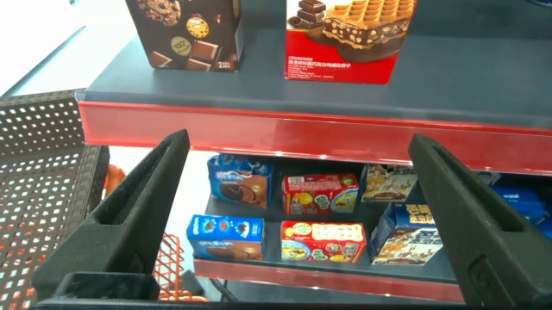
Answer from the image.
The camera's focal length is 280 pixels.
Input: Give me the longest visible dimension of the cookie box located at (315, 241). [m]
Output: It comes to about 0.15 m.
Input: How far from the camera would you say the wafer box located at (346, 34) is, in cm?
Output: I'd estimate 22 cm.
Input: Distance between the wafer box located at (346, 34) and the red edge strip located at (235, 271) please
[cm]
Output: 47 cm
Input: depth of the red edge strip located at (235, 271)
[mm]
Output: 544 mm.
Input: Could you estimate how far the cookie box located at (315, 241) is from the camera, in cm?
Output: Estimated at 50 cm.
